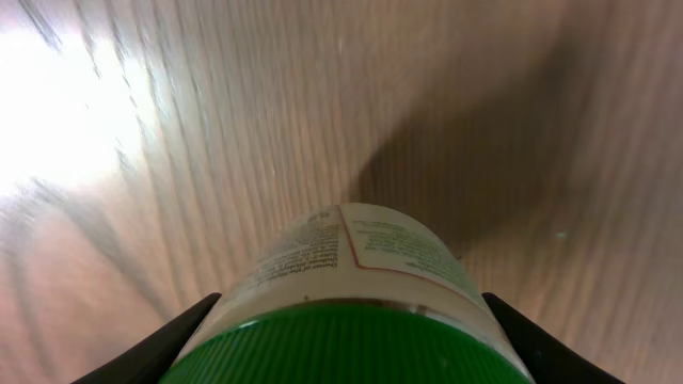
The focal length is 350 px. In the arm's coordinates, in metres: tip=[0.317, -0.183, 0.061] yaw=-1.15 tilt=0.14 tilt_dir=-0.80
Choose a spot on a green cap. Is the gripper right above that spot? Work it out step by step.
Green cap: at (352, 347)
Going straight down, the gripper lands at: (322, 204)
Offset right in the image ≈ -0.002 m
Offset up in the image ≈ 0.026 m (as if seen from straight overhead; perspective puts the point's pixel below the landing spot)
Image right, in the arm's axes = (cos(yaw), sin(yaw)) = (cos(-1.15), sin(-1.15)) = (0.408, -0.913)
Image up, in the arm's axes = (-sin(yaw), cos(yaw)) = (0.913, 0.408)
Move = offset right * image right + offset up * image up = -0.002 * (0.408, -0.913) + 0.026 * (0.913, 0.408) = (0.023, 0.012) m
Target = tip + move = (0.317, -0.183) + (0.023, 0.012) = (0.340, -0.171) m
Length of the move = sqrt(0.023^2 + 0.012^2) = 0.026 m
Lined up (within 0.02 m)? 0.026 >= 0.02, so no
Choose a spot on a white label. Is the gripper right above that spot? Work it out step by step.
White label: at (394, 241)
Going straight down, the gripper lands at: (322, 204)
Offset right in the image ≈ 0.012 m
Offset up in the image ≈ 0.024 m (as if seen from straight overhead; perspective puts the point's pixel below the landing spot)
Image right, in the arm's axes = (cos(yaw), sin(yaw)) = (cos(-1.15), sin(-1.15)) = (0.408, -0.913)
Image up, in the arm's axes = (-sin(yaw), cos(yaw)) = (0.913, 0.408)
Move = offset right * image right + offset up * image up = 0.012 * (0.408, -0.913) + 0.024 * (0.913, 0.408) = (0.027, -0.001) m
Target = tip + move = (0.317, -0.183) + (0.027, -0.001) = (0.344, -0.184) m
Length of the move = sqrt(0.027^2 + (-0.001)^2) = 0.027 m
Lined up (within 0.02 m)? 0.027 >= 0.02, so no
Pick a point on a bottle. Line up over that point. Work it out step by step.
Bottle: at (358, 257)
Going straight down, the gripper lands at: (322, 204)
Offset right in the image ≈ 0.002 m
Offset up in the image ≈ 0.026 m (as if seen from straight overhead; perspective puts the point's pixel below the landing spot)
Image right, in the arm's axes = (cos(yaw), sin(yaw)) = (cos(-1.15), sin(-1.15)) = (0.408, -0.913)
Image up, in the arm's axes = (-sin(yaw), cos(yaw)) = (0.913, 0.408)
Move = offset right * image right + offset up * image up = 0.002 * (0.408, -0.913) + 0.026 * (0.913, 0.408) = (0.025, 0.009) m
Target = tip + move = (0.317, -0.183) + (0.025, 0.009) = (0.342, -0.174) m
Length of the move = sqrt(0.025^2 + 0.009^2) = 0.027 m
Lined up before moving (within 0.02 m)? 0.027 >= 0.02, so no
